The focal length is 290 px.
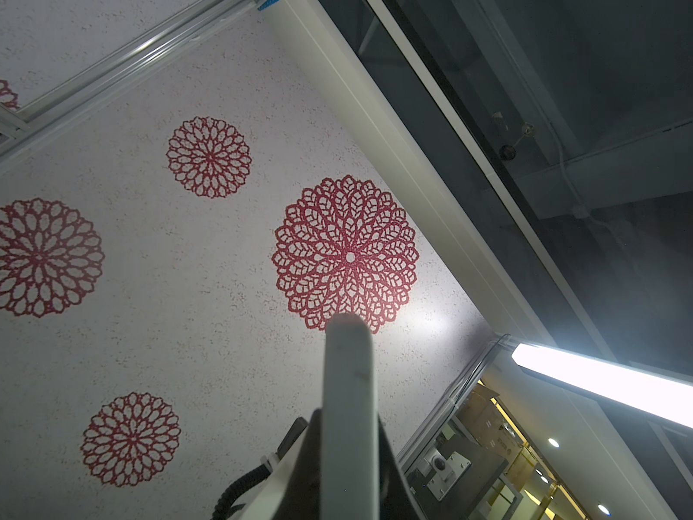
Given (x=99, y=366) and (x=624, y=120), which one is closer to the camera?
(x=99, y=366)

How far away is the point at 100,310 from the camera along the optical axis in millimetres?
574

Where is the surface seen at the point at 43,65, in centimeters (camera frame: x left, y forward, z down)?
(51.2, 48.3, -30.9)

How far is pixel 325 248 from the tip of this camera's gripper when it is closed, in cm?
62.6

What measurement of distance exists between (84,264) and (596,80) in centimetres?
262.0

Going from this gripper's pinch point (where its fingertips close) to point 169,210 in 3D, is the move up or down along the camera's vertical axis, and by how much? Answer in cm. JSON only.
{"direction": "up", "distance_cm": 14.9}

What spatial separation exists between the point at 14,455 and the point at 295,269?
603mm

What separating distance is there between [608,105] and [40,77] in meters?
2.641

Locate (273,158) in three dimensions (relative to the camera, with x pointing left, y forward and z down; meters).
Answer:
(0.172, 0.681, -0.222)

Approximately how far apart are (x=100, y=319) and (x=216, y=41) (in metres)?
0.606

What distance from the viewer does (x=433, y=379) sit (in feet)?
2.615

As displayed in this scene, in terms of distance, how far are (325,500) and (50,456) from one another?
2.619 ft

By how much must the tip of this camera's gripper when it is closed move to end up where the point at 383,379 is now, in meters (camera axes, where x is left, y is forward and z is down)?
(-0.096, 0.658, 0.238)

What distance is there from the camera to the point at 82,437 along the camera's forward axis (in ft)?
1.840

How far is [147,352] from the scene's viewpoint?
0.597 metres

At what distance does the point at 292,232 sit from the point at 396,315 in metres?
0.334

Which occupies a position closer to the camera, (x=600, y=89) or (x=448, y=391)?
(x=448, y=391)

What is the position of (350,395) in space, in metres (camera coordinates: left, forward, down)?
(-0.001, 0.064, 0.028)

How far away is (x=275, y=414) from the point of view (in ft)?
2.198

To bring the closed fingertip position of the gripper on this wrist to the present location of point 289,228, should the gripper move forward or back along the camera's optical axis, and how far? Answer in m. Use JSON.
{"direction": "forward", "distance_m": 0.594}

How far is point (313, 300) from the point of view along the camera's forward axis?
702 millimetres

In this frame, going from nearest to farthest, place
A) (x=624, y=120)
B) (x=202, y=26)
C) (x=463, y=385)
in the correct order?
1. (x=202, y=26)
2. (x=463, y=385)
3. (x=624, y=120)

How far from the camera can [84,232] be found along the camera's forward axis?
568 millimetres

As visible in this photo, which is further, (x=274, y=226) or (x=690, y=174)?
(x=690, y=174)

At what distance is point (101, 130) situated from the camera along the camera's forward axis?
1.900ft

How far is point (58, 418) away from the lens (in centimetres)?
55.0

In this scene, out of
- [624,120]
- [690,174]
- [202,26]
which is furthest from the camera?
[624,120]
